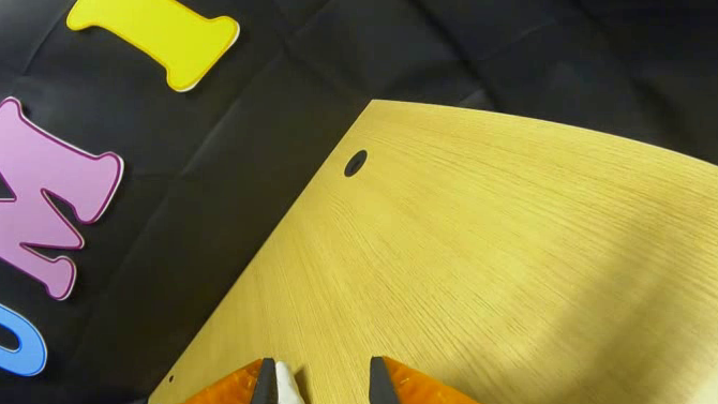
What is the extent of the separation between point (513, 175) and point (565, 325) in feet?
0.533

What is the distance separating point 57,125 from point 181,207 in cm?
30.0

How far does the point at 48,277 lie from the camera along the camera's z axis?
45.0cm

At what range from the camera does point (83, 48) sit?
15.26 inches

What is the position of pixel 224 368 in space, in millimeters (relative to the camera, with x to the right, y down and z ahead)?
(-232, 340, 517)

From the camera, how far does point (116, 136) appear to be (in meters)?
0.474

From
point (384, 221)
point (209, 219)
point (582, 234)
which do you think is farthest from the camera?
point (209, 219)

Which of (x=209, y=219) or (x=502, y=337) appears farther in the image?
(x=209, y=219)

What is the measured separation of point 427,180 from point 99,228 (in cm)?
56.8

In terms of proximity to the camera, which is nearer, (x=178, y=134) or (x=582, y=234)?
(x=582, y=234)

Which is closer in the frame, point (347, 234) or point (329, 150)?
point (347, 234)

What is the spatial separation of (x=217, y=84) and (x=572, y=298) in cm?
61.2

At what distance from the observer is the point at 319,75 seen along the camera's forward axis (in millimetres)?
636

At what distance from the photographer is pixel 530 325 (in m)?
0.206

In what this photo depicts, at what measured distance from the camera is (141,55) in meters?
0.452

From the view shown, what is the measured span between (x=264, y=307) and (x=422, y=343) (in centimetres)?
35.5

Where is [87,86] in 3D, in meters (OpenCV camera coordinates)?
(-0.448, -0.234, 0.417)

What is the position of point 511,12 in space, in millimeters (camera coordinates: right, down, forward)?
(279, -369, 469)

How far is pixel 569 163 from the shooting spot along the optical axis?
0.251m

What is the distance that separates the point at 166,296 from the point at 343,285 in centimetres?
44.5

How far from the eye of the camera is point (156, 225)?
22.16 inches

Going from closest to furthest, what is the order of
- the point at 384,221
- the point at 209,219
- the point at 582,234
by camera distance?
the point at 582,234 < the point at 384,221 < the point at 209,219

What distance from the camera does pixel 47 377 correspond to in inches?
18.72
